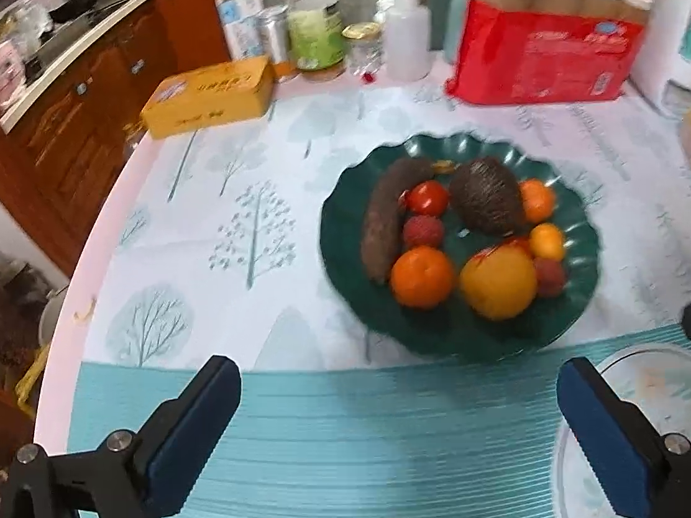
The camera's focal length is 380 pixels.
Question: Is the avocado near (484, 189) too wide to fit between the fingers when they open to 0.024 m?
Answer: Yes

Question: What should the robot do to move the smaller red tomato near (429, 200) to where the avocado near (484, 189) is? Give the distances along the camera's left/right, up/down and forward/back. I need it in metres.
Answer: 0.042 m right; 0.006 m up; 0.025 m back

